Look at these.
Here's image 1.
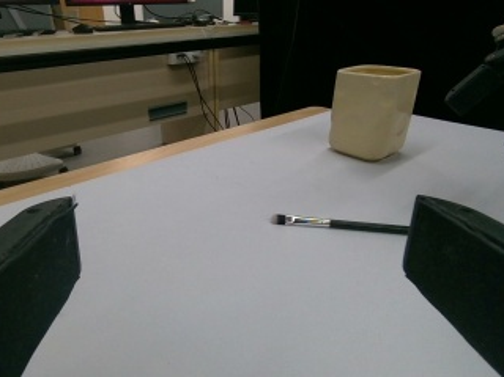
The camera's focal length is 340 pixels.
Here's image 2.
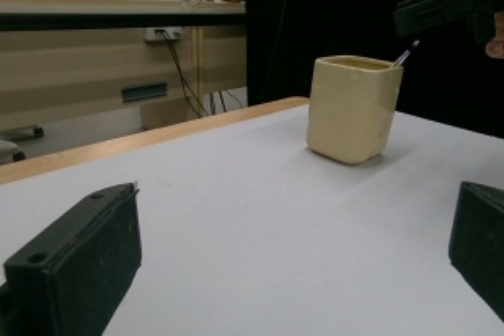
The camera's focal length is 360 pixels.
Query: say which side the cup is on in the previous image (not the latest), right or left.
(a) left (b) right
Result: b
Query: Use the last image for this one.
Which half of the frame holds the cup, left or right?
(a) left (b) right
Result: b
